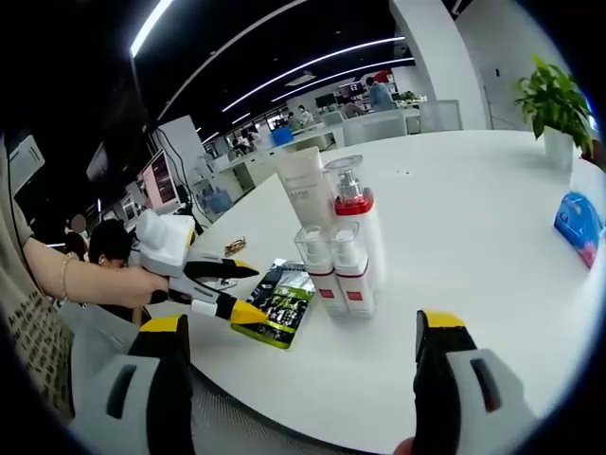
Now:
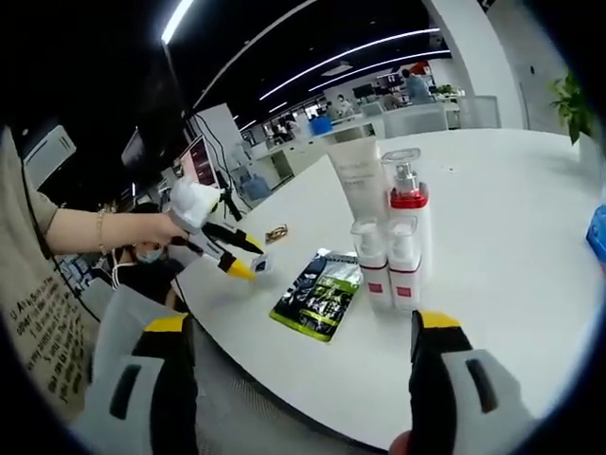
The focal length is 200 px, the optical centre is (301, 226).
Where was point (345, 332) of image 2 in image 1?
[303, 338]
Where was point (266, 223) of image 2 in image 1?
[225, 237]
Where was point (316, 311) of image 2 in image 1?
[274, 320]
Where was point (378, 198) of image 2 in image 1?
[322, 207]
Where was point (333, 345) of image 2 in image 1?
[293, 352]
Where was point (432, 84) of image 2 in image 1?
[394, 91]
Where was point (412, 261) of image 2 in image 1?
[358, 265]
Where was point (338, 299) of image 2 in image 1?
[294, 306]
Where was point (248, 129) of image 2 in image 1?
[211, 141]
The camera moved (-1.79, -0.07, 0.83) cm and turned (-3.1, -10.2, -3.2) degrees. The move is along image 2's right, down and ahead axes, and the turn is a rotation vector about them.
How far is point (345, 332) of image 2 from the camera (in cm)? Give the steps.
In image 1: (303, 338)
Lens distortion: too large to triangulate
Depth ≈ 21.2 cm
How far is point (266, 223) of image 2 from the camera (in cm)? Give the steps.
In image 1: (225, 237)
Lens distortion: small
Without the rotation = (225, 237) rotated by (3.1, 10.2, 3.2) degrees = (263, 223)
Parallax in x = 263 - 266 = -3 px, too small to triangulate
Depth ≈ 61.5 cm
